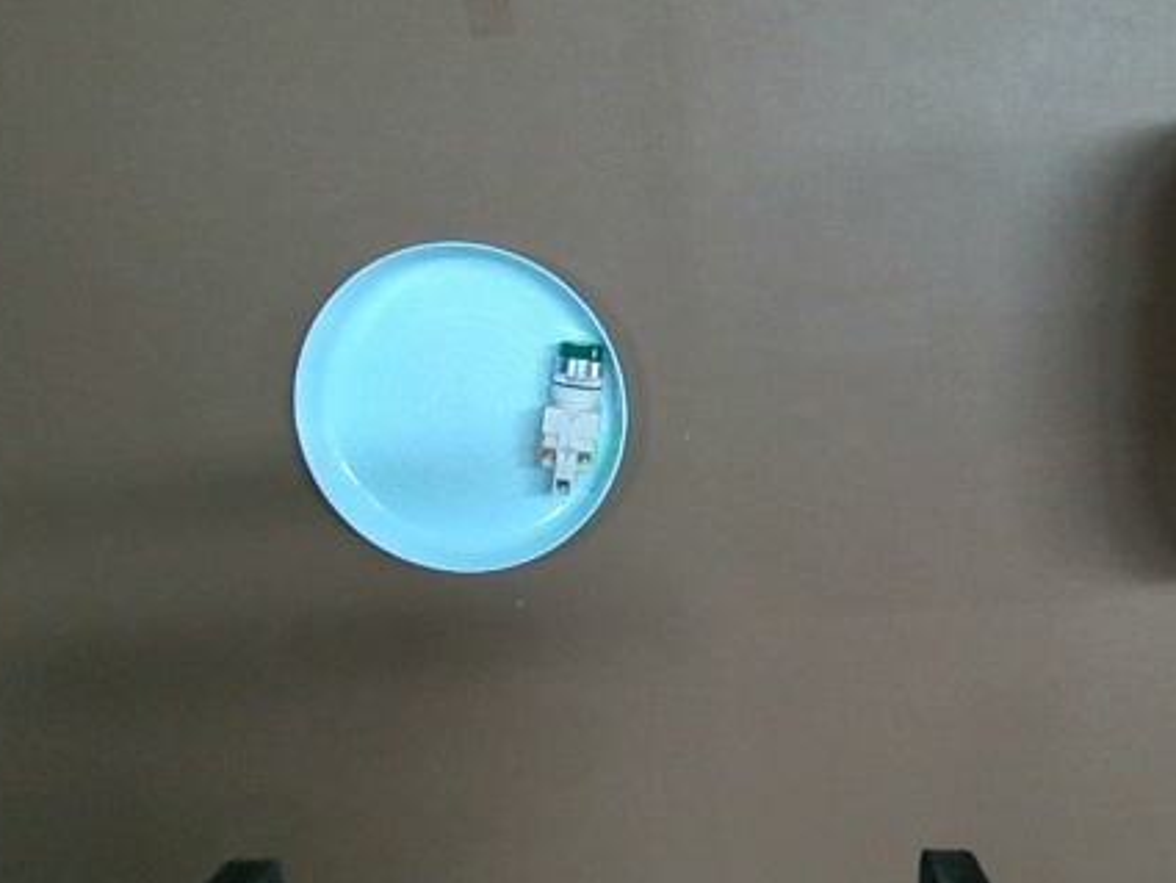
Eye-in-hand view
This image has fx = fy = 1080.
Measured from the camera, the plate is 60.0 centimetres away.
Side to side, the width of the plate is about 18.6 centimetres.
